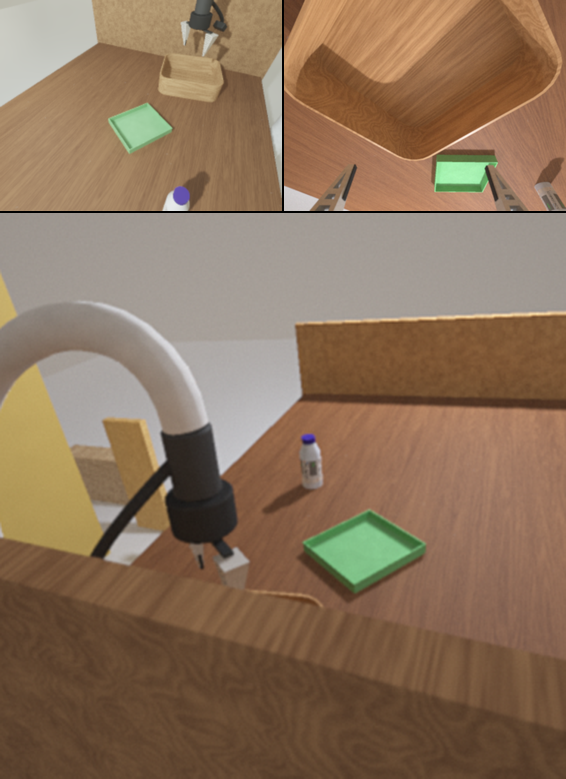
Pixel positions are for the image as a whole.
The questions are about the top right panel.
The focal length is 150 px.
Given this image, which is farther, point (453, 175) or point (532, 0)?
point (453, 175)

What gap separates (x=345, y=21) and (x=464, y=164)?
399 mm

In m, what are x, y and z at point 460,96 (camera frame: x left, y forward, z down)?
(-0.065, 0.275, -0.016)

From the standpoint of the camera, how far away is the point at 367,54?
0.755 ft

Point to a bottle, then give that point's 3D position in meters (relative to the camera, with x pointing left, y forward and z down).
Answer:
(550, 197), at (-0.358, 0.436, 0.263)

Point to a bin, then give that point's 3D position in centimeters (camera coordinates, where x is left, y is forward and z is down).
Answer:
(419, 66), at (0.9, 24.1, -6.1)

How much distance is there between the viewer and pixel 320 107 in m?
0.203

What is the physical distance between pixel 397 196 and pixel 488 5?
0.593 meters

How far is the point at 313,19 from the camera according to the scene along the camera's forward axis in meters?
0.151

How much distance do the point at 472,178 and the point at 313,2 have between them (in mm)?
502

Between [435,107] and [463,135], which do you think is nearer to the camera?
[463,135]

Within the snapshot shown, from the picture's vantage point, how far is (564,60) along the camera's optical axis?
23.6 cm

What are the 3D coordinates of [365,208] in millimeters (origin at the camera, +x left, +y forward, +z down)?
(239, 614, 417)

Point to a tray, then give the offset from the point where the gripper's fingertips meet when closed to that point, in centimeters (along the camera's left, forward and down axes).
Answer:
(462, 172), offset (-10.9, 32.0, 14.7)

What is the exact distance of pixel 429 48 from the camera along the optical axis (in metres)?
0.223

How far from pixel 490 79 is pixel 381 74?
7.13 inches

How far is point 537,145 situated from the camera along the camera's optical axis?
36.2 centimetres

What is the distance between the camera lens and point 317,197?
0.554 meters

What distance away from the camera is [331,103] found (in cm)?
21.8

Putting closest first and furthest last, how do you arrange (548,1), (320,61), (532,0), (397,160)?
(532,0), (548,1), (320,61), (397,160)
